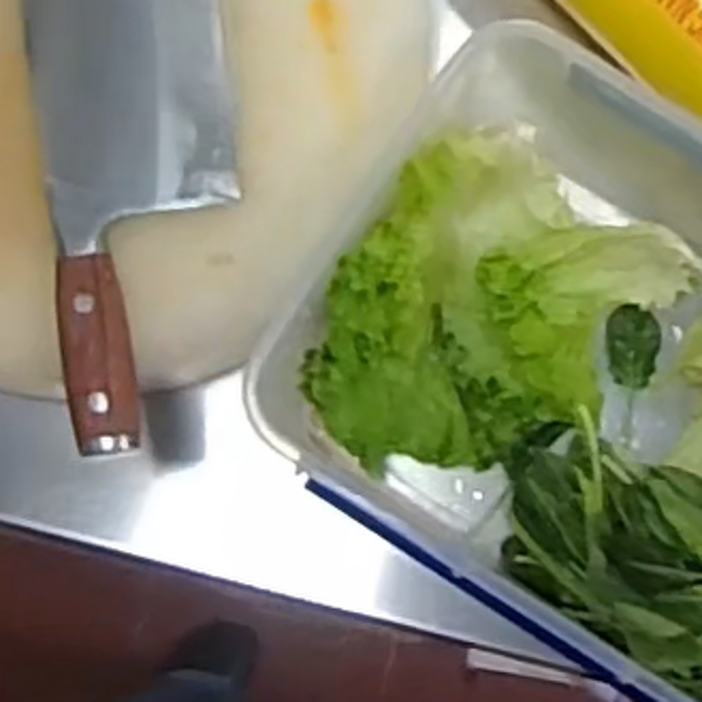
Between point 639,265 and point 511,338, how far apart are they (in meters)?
0.08

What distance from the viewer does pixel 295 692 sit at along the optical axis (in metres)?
1.25

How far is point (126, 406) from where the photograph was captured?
0.55 metres

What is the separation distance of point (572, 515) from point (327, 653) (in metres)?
0.72

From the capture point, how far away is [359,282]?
0.56 m

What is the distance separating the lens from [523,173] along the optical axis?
62.6 cm

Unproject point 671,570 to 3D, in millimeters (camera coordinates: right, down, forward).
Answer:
(155, 106, 562)

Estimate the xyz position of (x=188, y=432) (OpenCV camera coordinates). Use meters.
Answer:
(-0.087, 0.044, 0.649)

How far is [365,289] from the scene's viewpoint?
1.823ft

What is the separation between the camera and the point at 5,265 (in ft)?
1.92

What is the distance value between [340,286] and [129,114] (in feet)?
0.45

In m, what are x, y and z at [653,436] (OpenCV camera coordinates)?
(0.163, 0.046, 0.626)

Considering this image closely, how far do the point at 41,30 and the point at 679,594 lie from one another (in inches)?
16.38

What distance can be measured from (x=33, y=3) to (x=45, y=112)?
5.6 centimetres

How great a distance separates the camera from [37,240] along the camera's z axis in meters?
0.59

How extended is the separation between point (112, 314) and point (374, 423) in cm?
13.6

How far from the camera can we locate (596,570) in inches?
22.77

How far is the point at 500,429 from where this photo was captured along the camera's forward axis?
24.33 inches
